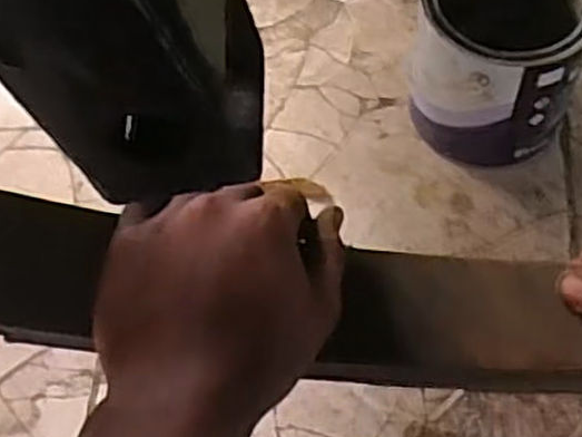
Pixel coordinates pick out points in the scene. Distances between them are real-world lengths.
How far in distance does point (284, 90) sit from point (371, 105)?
0.291 ft

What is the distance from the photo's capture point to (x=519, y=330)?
42.4cm

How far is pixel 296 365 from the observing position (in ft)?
1.18

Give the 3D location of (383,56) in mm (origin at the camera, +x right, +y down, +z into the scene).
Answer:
(94, -164, 840)

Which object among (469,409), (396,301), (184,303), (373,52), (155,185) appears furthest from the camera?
(373,52)

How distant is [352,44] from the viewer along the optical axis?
2.796 ft

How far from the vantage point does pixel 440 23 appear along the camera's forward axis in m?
0.67

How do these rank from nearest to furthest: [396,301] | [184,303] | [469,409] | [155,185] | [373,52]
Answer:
[155,185], [184,303], [396,301], [469,409], [373,52]

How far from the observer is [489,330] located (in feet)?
1.38

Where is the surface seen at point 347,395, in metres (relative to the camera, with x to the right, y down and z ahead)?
(0.047, 0.144, 0.684)

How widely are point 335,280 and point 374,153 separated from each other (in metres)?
0.41

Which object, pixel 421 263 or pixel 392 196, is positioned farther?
pixel 392 196

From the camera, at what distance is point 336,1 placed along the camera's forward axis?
0.88 m

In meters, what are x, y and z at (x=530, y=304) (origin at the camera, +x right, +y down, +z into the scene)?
(0.124, 0.045, 0.429)

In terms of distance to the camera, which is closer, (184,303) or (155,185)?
(155,185)

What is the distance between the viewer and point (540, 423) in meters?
0.66

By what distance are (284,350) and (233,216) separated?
6.0cm

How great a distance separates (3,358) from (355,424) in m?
0.30

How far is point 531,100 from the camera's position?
67.7 centimetres

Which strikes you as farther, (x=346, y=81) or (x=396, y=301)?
(x=346, y=81)

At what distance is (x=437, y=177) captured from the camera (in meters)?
0.77

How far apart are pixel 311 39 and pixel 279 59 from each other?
0.129 feet

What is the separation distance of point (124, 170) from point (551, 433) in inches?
20.35
